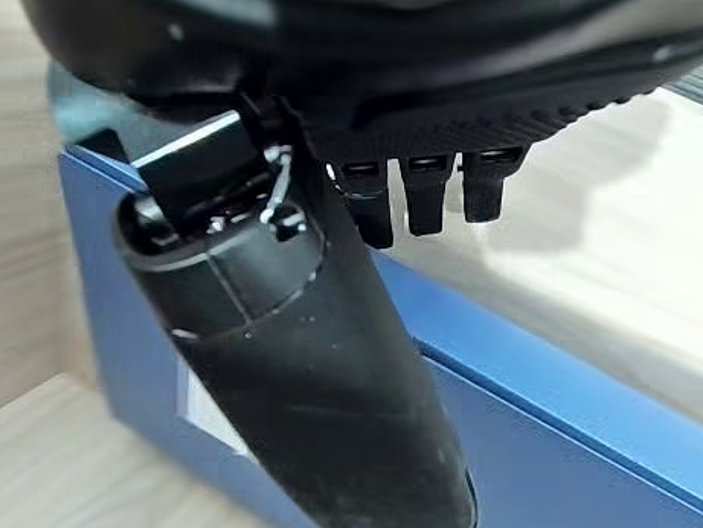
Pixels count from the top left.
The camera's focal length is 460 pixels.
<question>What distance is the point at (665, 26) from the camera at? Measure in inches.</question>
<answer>The estimated depth of the point at (665, 26) from the camera is 2.0 in.</answer>
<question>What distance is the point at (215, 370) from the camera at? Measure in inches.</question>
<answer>The estimated depth of the point at (215, 370) from the camera is 2.6 in.</answer>
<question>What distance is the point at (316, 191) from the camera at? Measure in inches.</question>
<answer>The estimated depth of the point at (316, 191) from the camera is 2.6 in.</answer>
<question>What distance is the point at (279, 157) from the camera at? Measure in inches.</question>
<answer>The estimated depth of the point at (279, 157) from the camera is 2.4 in.</answer>
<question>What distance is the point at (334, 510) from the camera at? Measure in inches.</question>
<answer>The estimated depth of the point at (334, 510) from the camera is 3.3 in.</answer>
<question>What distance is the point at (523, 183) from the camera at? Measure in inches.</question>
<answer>The estimated depth of the point at (523, 183) from the camera is 8.4 in.</answer>
